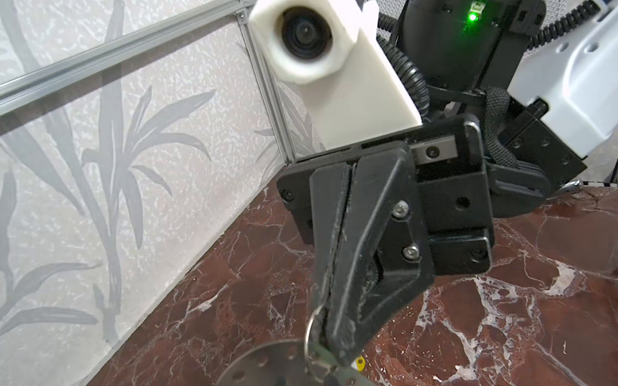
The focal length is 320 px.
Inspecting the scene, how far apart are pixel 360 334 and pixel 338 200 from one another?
52mm

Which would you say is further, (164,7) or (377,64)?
(164,7)

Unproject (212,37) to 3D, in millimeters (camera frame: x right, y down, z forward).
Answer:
(-214, -319, 722)

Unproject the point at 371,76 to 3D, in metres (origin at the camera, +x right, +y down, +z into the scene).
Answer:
(0.027, -0.047, 0.140)

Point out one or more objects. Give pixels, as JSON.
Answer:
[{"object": "wire ring", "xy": [308, 332]}]

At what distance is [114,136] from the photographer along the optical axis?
22.05 inches

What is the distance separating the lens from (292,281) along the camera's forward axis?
56.0cm

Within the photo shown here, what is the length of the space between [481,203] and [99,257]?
23.97 inches

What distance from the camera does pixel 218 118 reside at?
0.755 m

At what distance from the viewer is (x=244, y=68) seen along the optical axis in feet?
2.651

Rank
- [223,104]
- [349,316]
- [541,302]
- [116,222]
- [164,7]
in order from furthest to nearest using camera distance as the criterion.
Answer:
[223,104], [164,7], [116,222], [541,302], [349,316]

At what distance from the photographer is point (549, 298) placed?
0.421 meters

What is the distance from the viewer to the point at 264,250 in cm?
64.2

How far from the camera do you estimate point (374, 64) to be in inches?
5.37

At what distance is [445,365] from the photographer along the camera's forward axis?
0.388m

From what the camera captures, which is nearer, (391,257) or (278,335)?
(391,257)

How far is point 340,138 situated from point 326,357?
0.102m
